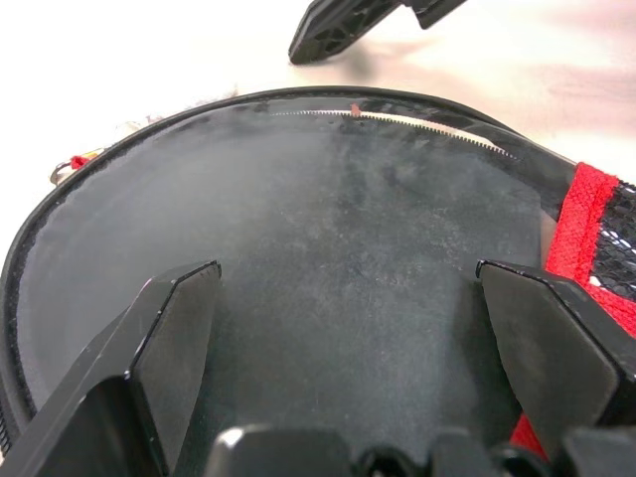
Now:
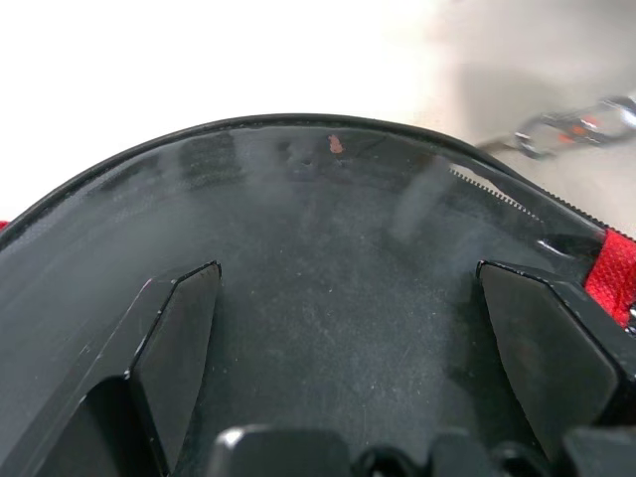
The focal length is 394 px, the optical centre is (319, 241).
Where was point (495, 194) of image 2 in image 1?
[502, 151]
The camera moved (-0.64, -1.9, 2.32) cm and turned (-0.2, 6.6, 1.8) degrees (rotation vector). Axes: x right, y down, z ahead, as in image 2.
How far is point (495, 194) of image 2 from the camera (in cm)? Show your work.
In image 1: (502, 151)
Lens distortion: small
Corrected for the turn = (502, 151) rotated by (0.2, -6.6, -1.8) degrees = (447, 149)
Disparity in x = 447 − 495 = -48 px
Pixels from centre = 447 − 319 = 128 px
Depth = (focal length × move right − pixels from centre × move ahead) / disparity = (394 × (-0.64) − 128 × 2.32) / (-48) = (-252.16 − 296.96) / (-48) = -549.12 / (-48) = 11.4 cm
